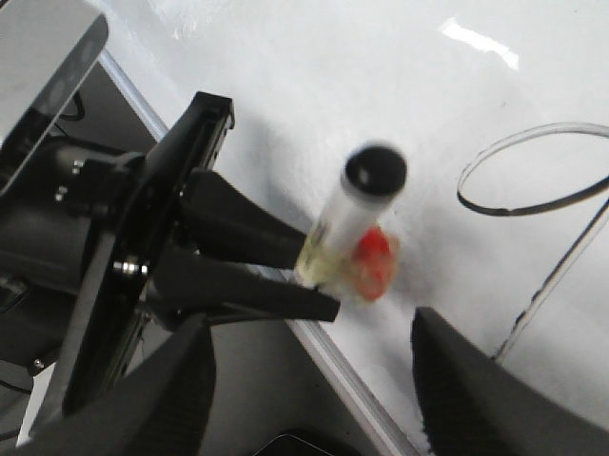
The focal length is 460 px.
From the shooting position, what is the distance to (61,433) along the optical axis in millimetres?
67

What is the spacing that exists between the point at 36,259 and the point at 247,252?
76mm

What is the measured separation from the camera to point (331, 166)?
0.835 feet

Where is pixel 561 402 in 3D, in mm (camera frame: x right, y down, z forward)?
(95, 69, 176)

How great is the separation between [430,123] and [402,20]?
0.048m

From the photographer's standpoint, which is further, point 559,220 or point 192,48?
point 192,48

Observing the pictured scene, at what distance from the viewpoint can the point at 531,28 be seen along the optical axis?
0.166 meters

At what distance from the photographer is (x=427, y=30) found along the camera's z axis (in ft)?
0.652

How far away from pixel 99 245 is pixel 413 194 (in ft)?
0.438

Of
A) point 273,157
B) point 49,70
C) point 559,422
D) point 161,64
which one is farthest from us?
point 161,64

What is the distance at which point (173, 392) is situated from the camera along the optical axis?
86 mm

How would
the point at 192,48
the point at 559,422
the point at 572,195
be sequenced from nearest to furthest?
1. the point at 559,422
2. the point at 572,195
3. the point at 192,48

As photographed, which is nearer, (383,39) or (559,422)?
(559,422)

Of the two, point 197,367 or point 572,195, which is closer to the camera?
point 197,367

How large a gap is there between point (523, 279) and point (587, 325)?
0.084 ft

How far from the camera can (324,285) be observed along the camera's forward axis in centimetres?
17.8

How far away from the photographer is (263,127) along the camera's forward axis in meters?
0.301

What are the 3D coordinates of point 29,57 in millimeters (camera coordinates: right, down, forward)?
(-79, -45, 133)

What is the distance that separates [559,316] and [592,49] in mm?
93

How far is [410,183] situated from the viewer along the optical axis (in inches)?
8.49

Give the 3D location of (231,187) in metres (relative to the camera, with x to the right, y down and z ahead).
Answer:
(-0.031, -0.012, 0.190)

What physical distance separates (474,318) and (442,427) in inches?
4.62

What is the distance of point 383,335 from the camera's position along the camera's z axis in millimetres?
242
